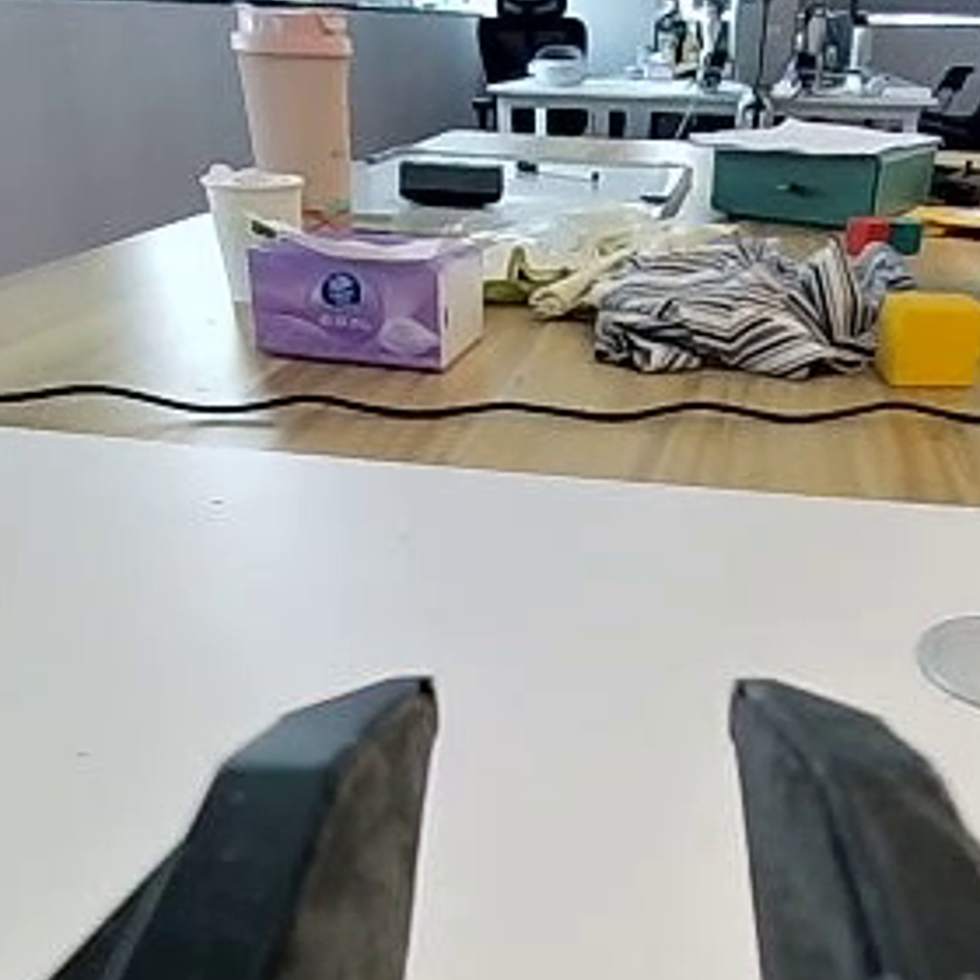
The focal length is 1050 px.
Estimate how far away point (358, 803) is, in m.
0.076
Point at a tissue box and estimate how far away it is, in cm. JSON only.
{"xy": [334, 295], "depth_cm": 63.7}
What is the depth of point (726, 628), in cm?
34.7
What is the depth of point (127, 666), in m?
0.323
